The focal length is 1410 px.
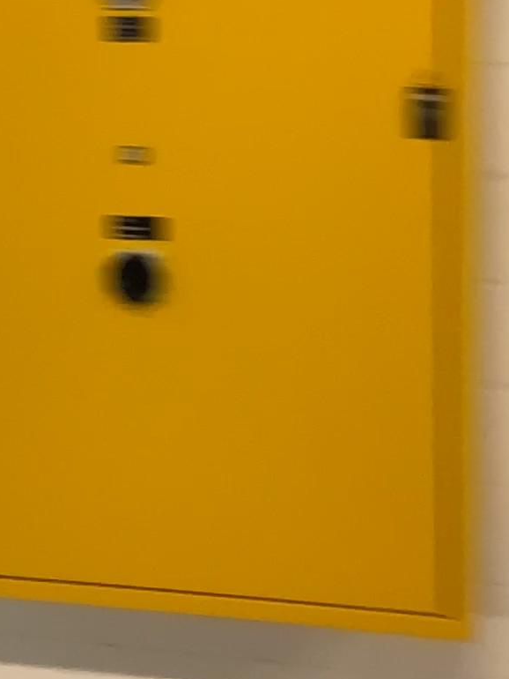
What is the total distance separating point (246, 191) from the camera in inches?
65.3

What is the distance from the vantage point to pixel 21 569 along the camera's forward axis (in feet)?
6.11

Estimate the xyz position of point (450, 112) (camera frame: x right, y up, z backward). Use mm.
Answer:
(264, 304, -1881)

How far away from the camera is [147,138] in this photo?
1659 mm

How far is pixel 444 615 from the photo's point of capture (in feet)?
6.81

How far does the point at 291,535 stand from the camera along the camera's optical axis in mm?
1779

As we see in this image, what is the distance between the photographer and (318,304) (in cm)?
169

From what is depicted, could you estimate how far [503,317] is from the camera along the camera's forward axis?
6.49 ft

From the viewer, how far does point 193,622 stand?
84.2 inches

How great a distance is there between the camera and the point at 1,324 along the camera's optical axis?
69.5 inches
